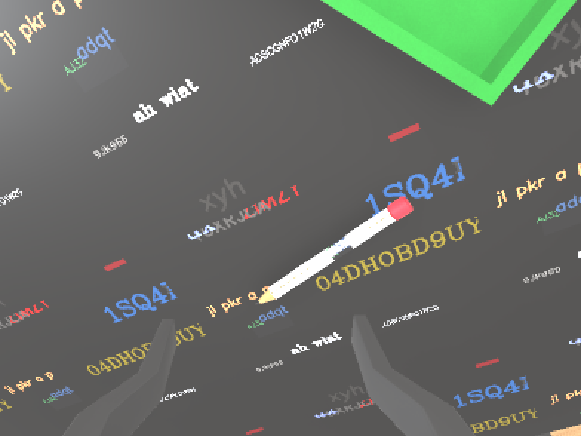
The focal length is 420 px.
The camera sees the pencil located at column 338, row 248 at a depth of 216 mm.
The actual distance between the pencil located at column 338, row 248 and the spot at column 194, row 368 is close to 130 mm.
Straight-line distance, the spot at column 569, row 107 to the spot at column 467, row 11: 65 mm.
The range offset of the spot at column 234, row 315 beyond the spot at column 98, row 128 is 56 mm.
